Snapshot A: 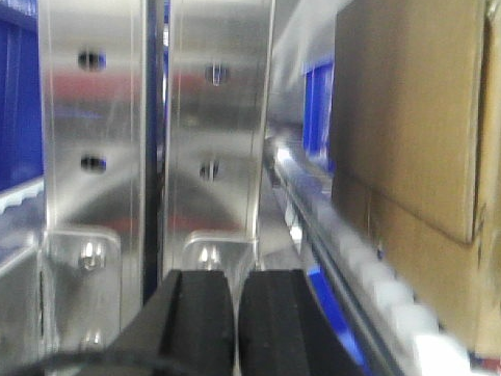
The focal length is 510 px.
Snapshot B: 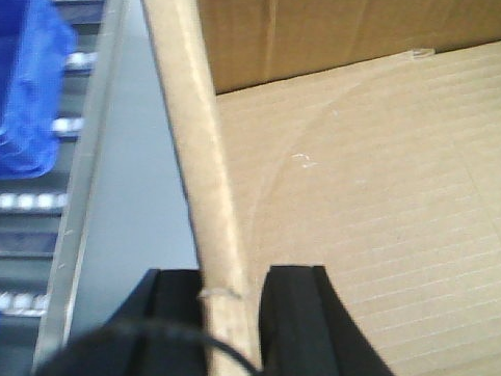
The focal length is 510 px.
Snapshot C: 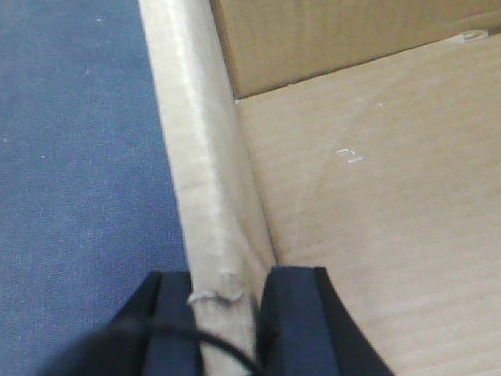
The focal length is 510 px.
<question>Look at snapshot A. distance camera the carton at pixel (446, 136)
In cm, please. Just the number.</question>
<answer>24.1</answer>
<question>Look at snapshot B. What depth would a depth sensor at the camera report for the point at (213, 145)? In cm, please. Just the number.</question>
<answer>9.5</answer>
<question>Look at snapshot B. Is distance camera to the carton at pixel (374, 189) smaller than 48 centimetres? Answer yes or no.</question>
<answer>Yes</answer>
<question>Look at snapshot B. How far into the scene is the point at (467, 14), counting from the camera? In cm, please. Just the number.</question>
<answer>30.5</answer>
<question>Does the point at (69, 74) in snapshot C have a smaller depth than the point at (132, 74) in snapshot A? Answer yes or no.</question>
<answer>No</answer>
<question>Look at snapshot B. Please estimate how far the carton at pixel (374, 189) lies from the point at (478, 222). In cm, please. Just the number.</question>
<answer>5.9</answer>
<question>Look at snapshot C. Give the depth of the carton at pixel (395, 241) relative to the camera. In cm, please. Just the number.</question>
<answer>28.9</answer>
